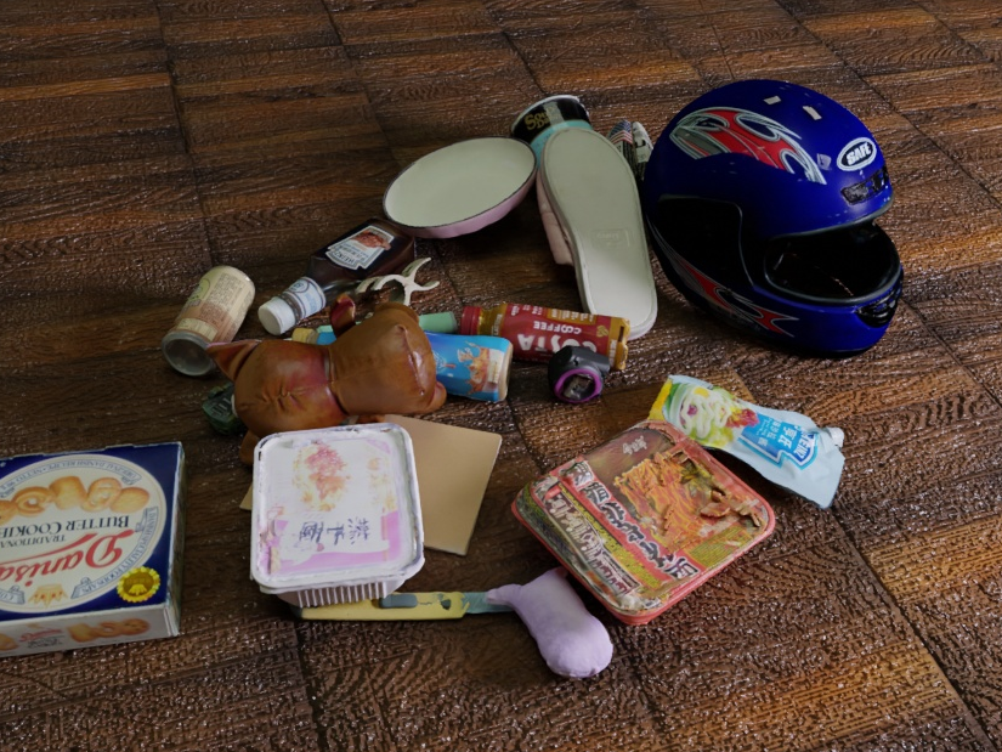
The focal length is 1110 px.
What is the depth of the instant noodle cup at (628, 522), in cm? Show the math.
Opposite edges: (567, 568), (718, 460)
Physical span across the line of sight: about 16.1 cm
Span in the image = sqrt((718 - 567)^2 + (568 - 460)^2) = 186 px
Distance from the camera = focal length * physical span / span in the image = 1110 * 16.1 / 186 = 96.1 cm
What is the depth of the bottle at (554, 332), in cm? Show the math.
Opposite edges: (458, 324), (627, 342)
Physical span across the line of sight: about 17.7 cm
Span in the image = sqrt((627 - 458)^2 + (342 - 324)^2) = 170 px
Distance from the camera = focal length * physical span / span in the image = 1110 * 17.7 / 170 = 115.6 cm
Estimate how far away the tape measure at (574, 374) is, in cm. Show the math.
Opposite edges: (547, 370), (609, 370)
Physical span across the line of sight: about 6.3 cm
Span in the image = 609 - 547 = 62 px
Distance from the camera = focal length * physical span / span in the image = 1110 * 6.3 / 62 = 112.8 cm
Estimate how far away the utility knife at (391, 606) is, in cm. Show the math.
Opposite edges: (297, 610), (512, 610)
Physical span across the line of sight: about 17.9 cm
Span in the image = 512 - 297 = 215 px
Distance from the camera = focal length * physical span / span in the image = 1110 * 17.9 / 215 = 92.4 cm
